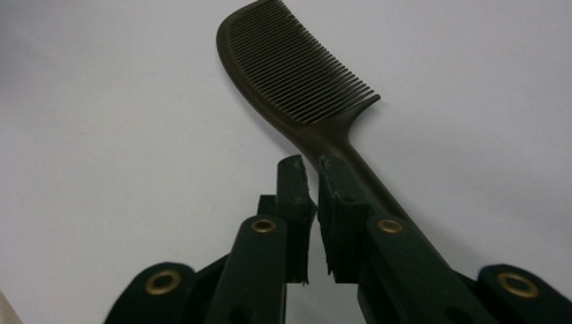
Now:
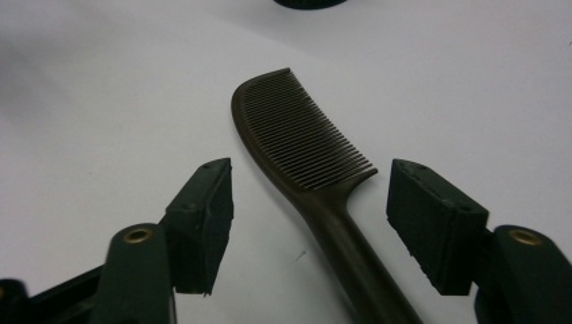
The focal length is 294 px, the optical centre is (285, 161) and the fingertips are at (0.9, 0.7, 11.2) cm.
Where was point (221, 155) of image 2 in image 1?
[213, 99]
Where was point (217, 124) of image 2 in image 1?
[204, 66]
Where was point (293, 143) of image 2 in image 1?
[286, 77]
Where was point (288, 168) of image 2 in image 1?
[282, 104]
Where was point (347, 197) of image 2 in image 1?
[348, 128]
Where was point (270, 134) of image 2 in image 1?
[261, 70]
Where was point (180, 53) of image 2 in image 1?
out of view
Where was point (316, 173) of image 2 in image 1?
[313, 106]
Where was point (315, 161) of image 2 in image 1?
[311, 94]
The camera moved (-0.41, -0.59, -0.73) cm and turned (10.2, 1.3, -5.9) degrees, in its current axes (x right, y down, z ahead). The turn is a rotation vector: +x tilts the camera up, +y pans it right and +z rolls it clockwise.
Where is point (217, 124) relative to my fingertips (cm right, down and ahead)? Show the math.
Match in image 1: (204, 66)
Lens distortion: small, but the point shifts too little to triangulate reliably
Depth by eye ≈ 18.6 cm
Right of the camera = (x − centre x) × depth / focal length = (217 − 285) × 18.6 / 294 = -4.3 cm
Down from the camera = (y − centre y) × depth / focal length = (124 − 161) × 18.6 / 294 = -2.3 cm
Offset = (right, down, depth) − fingertips = (-4.3, -2.3, 18.6) − (0.9, 0.7, 11.2) = (-5.2, -3.0, 7.4) cm
Is that point where the fingertips would close? no
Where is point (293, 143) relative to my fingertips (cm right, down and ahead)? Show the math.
Match in image 1: (286, 77)
Lens distortion: small, but the point shifts too little to triangulate reliably
Depth by eye ≈ 16.3 cm
Right of the camera = (x − centre x) × depth / focal length = (293 − 285) × 16.3 / 294 = 0.4 cm
Down from the camera = (y − centre y) × depth / focal length = (143 − 161) × 16.3 / 294 = -1.0 cm
Offset = (right, down, depth) − fingertips = (0.4, -1.0, 16.3) − (0.9, 0.7, 11.2) = (-0.5, -1.7, 5.1) cm
Is that point where the fingertips would close? no
